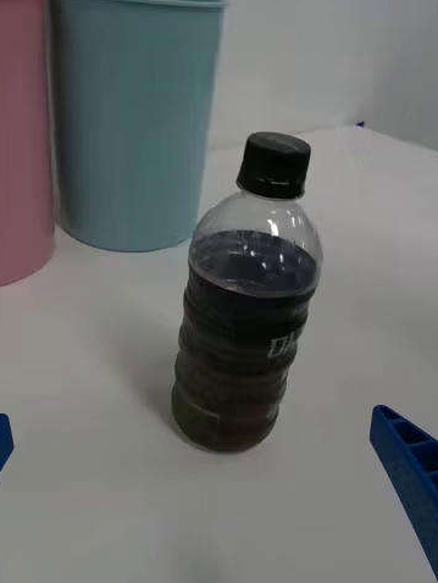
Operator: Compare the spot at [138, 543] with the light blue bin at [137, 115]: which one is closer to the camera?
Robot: the spot at [138, 543]
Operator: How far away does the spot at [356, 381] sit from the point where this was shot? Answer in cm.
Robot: Looks like 35.9 centimetres.
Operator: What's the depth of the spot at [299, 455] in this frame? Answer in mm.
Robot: That's 297 millimetres.
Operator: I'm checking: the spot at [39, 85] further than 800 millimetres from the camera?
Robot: no
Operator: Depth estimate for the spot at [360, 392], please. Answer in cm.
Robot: About 35.1 centimetres from the camera.
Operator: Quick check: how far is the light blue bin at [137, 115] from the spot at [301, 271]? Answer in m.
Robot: 0.242 metres
